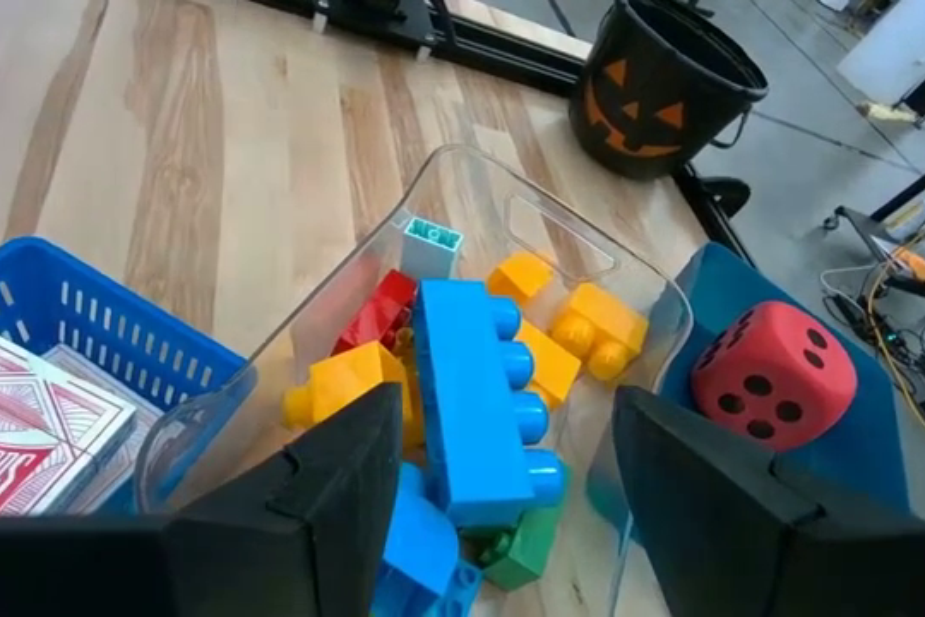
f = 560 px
With axes x forward, y right, z up, give the vector in cm that goes from the camera to the red die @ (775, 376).
Answer:
(37.4, 21.5, -4.3)
